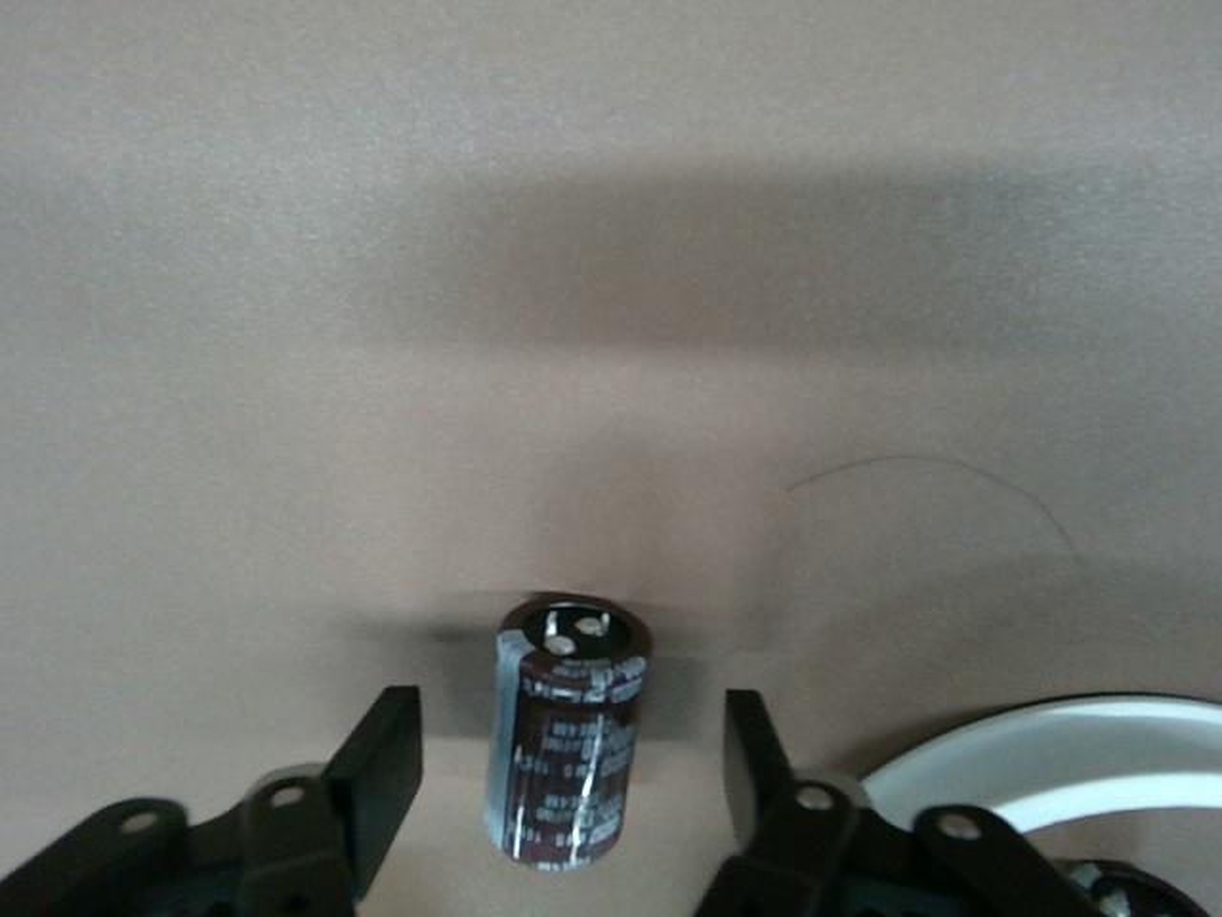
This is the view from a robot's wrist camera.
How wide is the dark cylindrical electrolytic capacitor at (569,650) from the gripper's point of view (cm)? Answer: About 2.6 centimetres across.
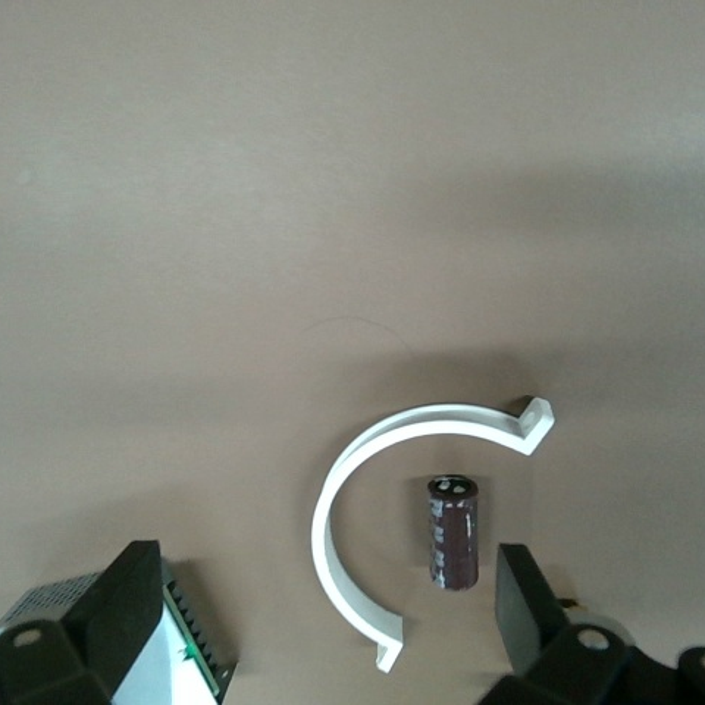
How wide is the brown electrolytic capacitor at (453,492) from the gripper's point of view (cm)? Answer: About 2.5 centimetres across.
